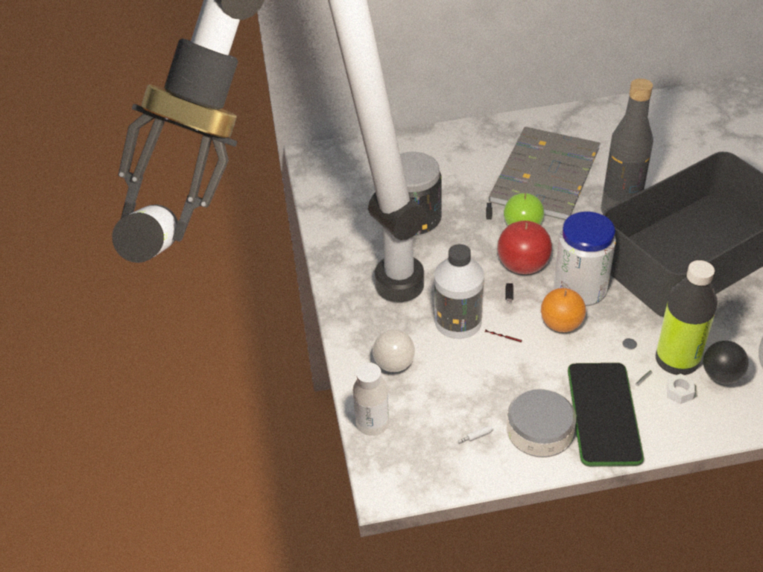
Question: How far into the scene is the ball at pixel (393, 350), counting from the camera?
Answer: 1.30 meters

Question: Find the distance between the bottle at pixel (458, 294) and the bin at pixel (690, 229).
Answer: 0.42 meters

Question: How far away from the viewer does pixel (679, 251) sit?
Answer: 1.47 meters

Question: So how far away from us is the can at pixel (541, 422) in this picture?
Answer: 1.23 meters

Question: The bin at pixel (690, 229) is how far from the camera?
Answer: 1.50 meters

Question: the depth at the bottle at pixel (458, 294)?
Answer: 1.31 meters

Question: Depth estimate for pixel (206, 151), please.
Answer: 1.08 meters

